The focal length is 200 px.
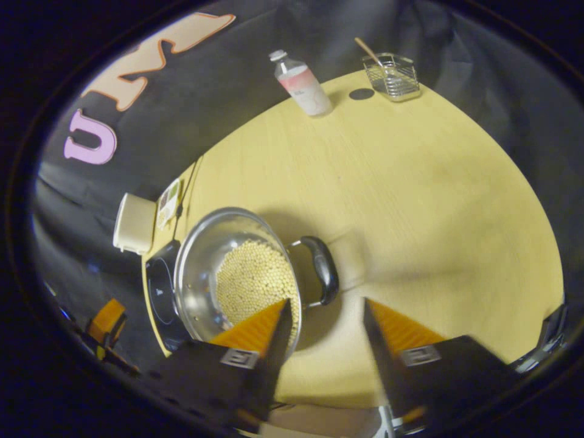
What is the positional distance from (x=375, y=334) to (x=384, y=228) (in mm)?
155

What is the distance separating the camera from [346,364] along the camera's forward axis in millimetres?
179

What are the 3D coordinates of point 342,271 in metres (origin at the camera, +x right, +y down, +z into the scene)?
(0.061, 0.074, 0.226)

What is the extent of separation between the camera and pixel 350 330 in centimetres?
19.5

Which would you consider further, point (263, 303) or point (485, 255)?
point (263, 303)

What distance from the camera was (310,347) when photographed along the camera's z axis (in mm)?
212

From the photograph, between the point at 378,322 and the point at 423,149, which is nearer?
the point at 378,322

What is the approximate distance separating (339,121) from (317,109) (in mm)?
53

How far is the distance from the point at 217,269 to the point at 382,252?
0.987 ft

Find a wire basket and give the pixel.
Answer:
[392,76]

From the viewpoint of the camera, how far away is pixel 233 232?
0.325 meters

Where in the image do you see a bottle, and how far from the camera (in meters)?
[301,85], 0.268 meters

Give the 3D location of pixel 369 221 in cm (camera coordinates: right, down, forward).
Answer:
(9.6, 0.3, 22.8)

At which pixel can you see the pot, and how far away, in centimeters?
[204, 268], 34.1 centimeters

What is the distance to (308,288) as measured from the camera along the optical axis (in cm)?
24.4

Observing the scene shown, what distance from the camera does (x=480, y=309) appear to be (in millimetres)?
115

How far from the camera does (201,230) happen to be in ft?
1.015

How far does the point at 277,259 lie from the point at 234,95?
0.473 meters

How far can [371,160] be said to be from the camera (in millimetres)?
254

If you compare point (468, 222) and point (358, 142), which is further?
point (358, 142)
